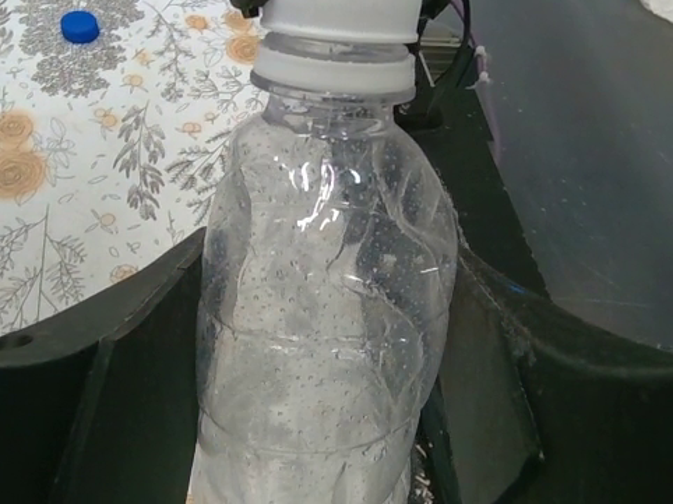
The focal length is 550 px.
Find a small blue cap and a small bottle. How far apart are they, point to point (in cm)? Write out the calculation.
Small blue cap: pixel (78, 24), depth ≈ 45.9 cm
Small bottle: pixel (333, 240), depth ≈ 9.9 cm
Gap in the image plane ≈ 25.4 cm
Depth gap = 45.9 - 9.9 = 36.0 cm
Distance = sqrt(gap in the image plane^2 + depth gap^2) = sqrt(25.4^2 + 36.0^2) = 44.1 cm
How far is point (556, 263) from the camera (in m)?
0.420
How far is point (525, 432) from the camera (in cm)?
7.2
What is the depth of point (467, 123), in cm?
49.3
